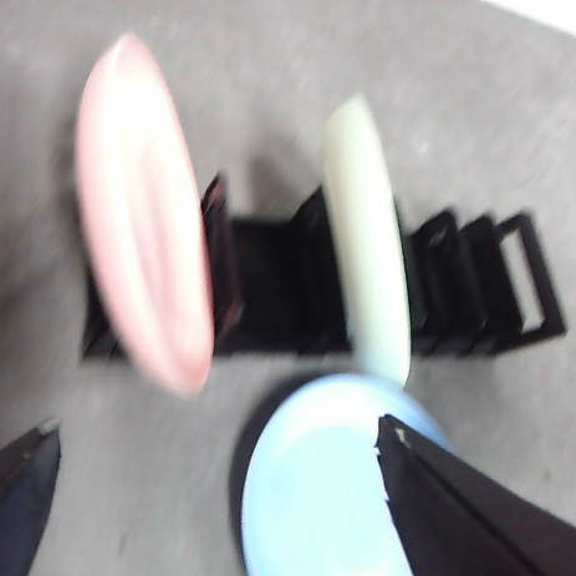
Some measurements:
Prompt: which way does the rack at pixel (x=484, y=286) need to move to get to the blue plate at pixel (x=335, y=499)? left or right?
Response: left

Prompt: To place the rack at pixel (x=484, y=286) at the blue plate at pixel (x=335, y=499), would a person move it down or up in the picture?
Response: down

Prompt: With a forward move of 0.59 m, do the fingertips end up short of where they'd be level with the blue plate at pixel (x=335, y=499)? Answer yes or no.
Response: no

